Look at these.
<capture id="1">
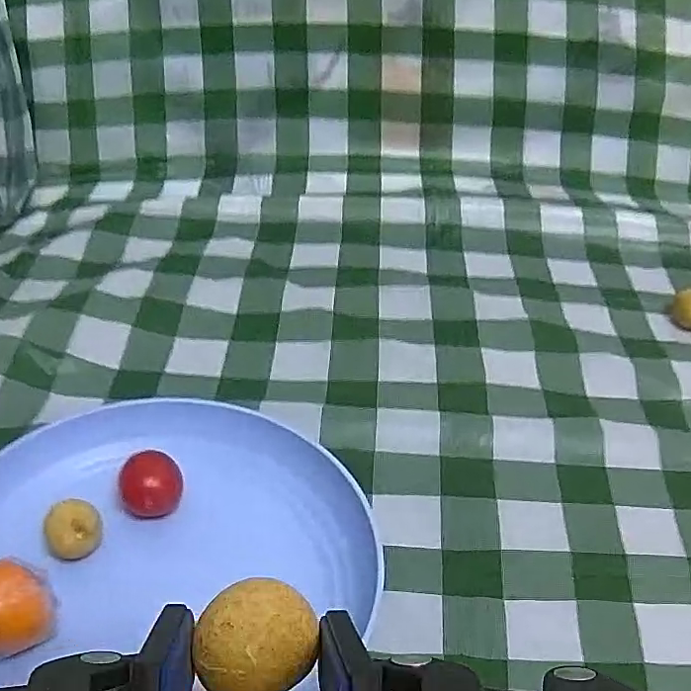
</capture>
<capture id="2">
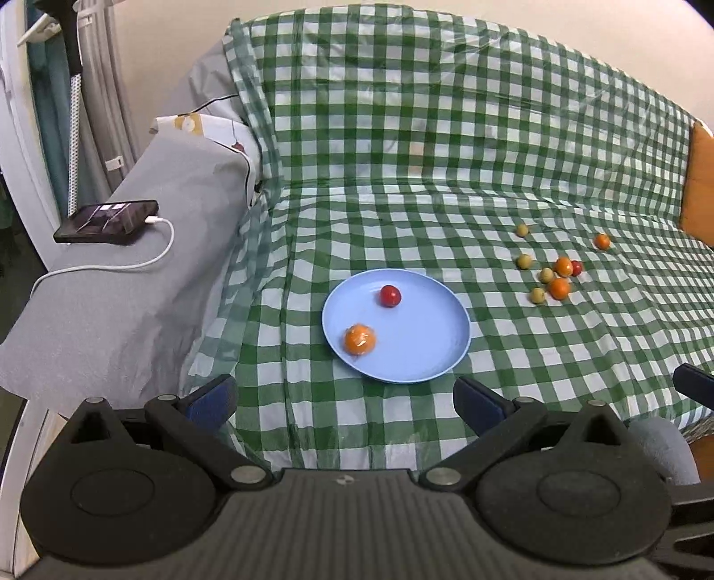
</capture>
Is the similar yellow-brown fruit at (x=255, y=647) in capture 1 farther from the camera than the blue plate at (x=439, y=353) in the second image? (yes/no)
no
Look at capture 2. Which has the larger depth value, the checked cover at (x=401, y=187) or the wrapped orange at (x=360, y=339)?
the checked cover
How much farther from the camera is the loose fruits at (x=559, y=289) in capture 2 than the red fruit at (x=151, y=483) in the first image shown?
154 mm
